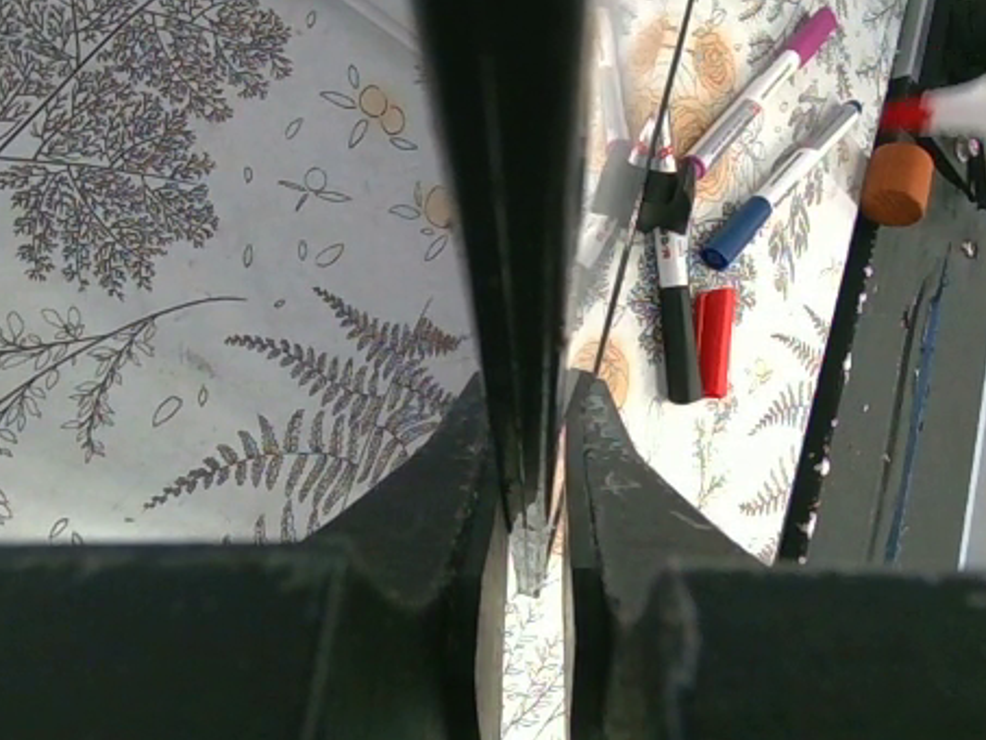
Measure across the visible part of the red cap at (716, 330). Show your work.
True size ≈ 4.0 cm
Opposite edges: (716, 290), (716, 397)
Size in pixels = 397 - 290 = 107 px
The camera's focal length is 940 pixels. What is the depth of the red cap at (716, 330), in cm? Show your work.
Depth = focal length · true size / size in pixels = 940 · 4.0 / 107 = 35.1 cm
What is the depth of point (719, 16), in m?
0.391
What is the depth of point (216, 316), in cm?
23.2
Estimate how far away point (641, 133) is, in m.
0.345
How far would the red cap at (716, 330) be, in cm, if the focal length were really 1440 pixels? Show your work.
Depth = focal length · true size / size in pixels = 1440 · 4.0 / 107 = 53.8 cm
